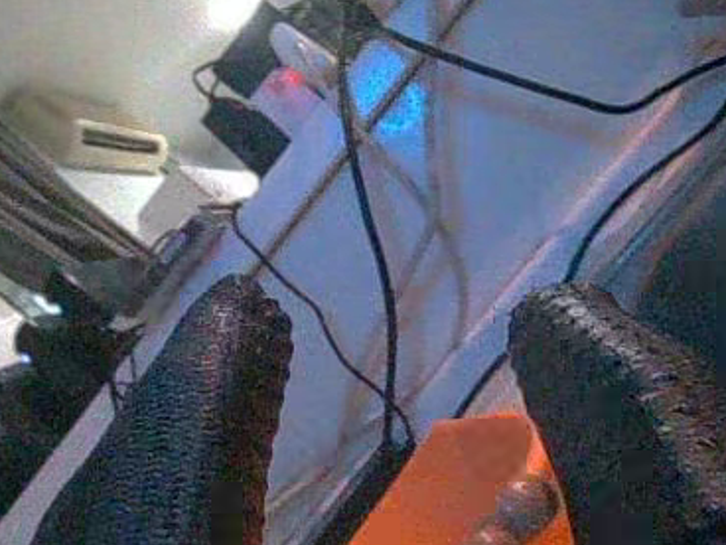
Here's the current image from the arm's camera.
Q1. Depth comparison between pixel (231, 465) and pixel (358, 81): which is farther?
A1. Pixel (358, 81).

Q2. please estimate depth for pixel (367, 81)
A2. About 59.7 cm.

Q3. Looking at this photo, is pixel (482, 149) or pixel (667, 391) farther from where the picture was taken?
A3. Pixel (482, 149).

Q4. How far does pixel (300, 79) lie from the point of view of this shot?
A4. About 65.4 cm.

Q5. Pixel (300, 79) is how far from pixel (482, 149)?
A5. About 16.4 cm.

